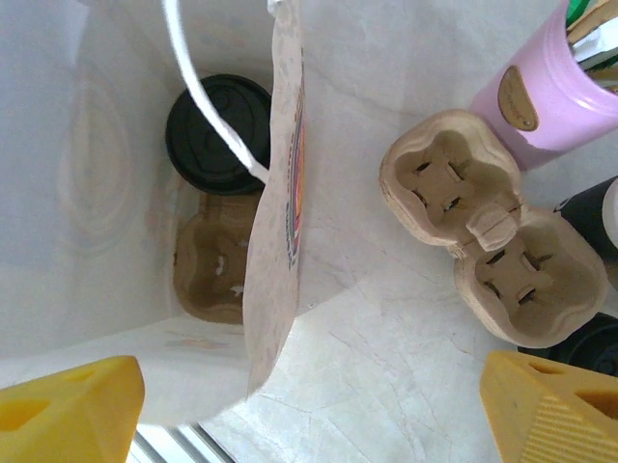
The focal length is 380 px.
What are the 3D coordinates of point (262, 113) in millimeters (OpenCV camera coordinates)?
(-30, -84, 267)

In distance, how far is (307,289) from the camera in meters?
0.389

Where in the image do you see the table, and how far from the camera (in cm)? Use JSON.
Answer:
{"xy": [386, 367], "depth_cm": 37.8}

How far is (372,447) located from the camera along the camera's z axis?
37.0 centimetres

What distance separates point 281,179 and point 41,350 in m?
0.145

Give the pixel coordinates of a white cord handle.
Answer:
(201, 99)

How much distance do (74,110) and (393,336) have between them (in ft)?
1.071

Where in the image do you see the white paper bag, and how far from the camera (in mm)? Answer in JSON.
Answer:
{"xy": [275, 193], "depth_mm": 135}

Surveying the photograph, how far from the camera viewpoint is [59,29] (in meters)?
0.178

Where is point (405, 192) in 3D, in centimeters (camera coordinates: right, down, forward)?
(8.7, -3.5, 33.0)

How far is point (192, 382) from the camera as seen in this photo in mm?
144

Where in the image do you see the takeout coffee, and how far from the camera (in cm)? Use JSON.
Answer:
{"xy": [201, 154], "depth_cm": 26.7}

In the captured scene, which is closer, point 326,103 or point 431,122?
point 431,122

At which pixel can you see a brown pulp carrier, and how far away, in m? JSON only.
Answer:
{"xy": [214, 265], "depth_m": 0.376}

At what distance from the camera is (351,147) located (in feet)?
1.328

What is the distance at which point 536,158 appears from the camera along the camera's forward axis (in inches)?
14.22

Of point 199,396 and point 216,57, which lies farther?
point 216,57

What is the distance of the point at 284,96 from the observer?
0.141 m

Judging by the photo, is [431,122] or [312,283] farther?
[312,283]

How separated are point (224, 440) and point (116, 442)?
0.334 meters

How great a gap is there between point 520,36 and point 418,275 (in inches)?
11.41

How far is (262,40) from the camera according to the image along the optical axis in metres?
0.264
